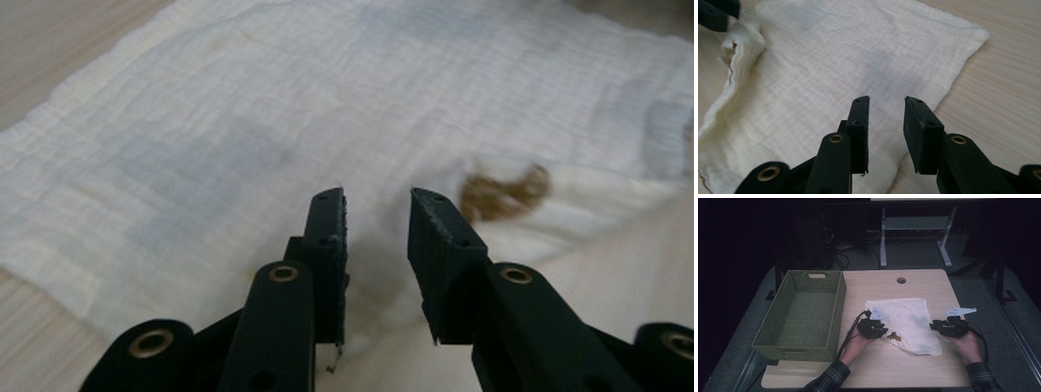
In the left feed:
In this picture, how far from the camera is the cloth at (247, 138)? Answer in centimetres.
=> 17.2 cm
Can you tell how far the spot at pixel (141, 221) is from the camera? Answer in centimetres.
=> 15.1 cm
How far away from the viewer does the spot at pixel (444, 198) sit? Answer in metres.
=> 0.103 m
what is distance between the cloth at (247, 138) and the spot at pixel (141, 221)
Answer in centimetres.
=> 6.0 cm
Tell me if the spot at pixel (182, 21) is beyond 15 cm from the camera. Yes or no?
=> yes
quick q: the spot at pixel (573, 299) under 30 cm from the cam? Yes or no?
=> yes
